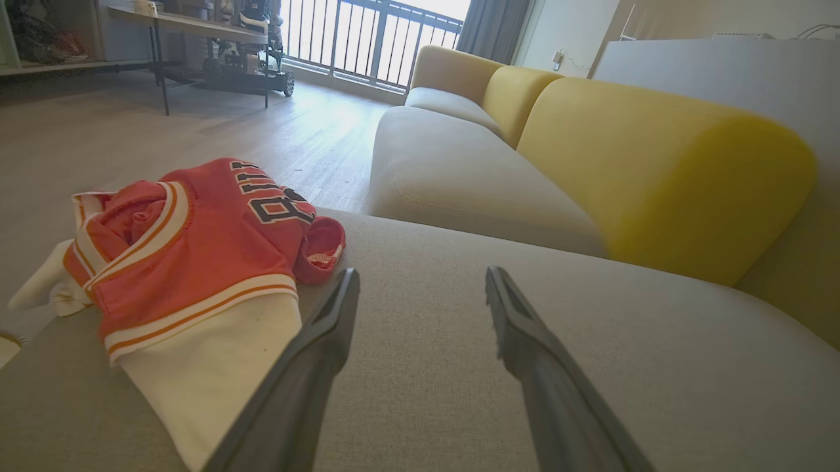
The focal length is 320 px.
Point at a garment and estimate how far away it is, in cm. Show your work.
Pixel: (191, 250)
Edges: (114, 364), (255, 166)
Apparent size = √((255 - 114)² + (364 - 166)²) = 243 px
Actual size ≈ 18.9 cm
Depth = focal length × actual size / apparent size = 320 × 18.9 / 243 = 24.9 cm
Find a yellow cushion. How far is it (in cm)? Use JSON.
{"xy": [686, 174], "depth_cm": 64.3}
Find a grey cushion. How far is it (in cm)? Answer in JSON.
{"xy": [713, 374], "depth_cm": 33.2}
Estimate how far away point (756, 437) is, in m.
0.271
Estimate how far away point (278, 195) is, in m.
0.291
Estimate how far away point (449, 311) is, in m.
0.329
